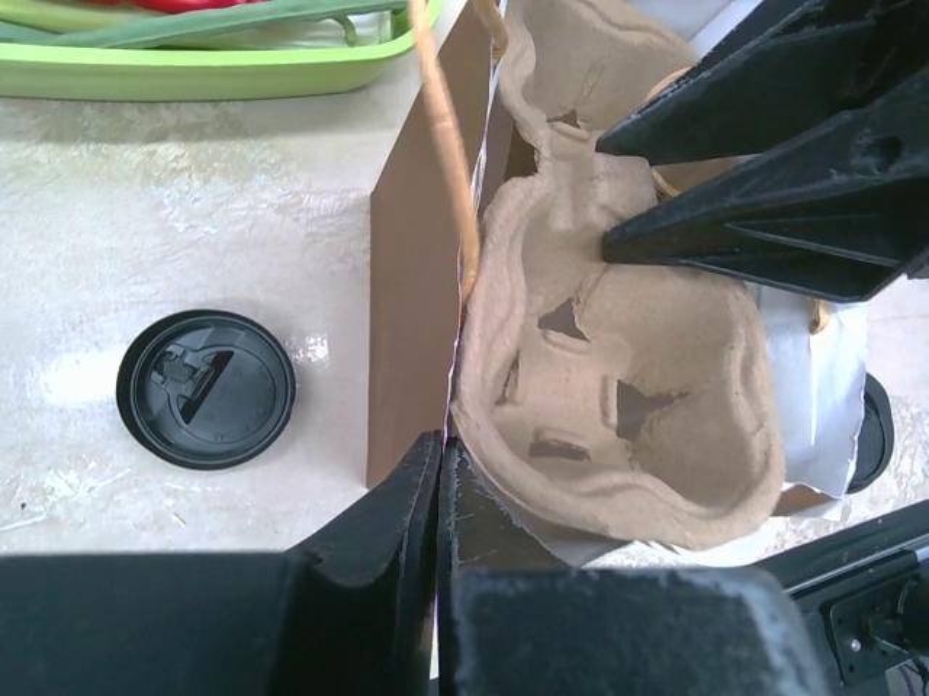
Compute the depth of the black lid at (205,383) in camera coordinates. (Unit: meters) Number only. 0.334
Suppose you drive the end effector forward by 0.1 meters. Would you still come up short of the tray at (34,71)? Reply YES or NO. YES.
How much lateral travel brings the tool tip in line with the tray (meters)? left 0.225
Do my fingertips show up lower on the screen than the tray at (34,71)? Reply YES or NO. YES.
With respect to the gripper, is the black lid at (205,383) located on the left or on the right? left
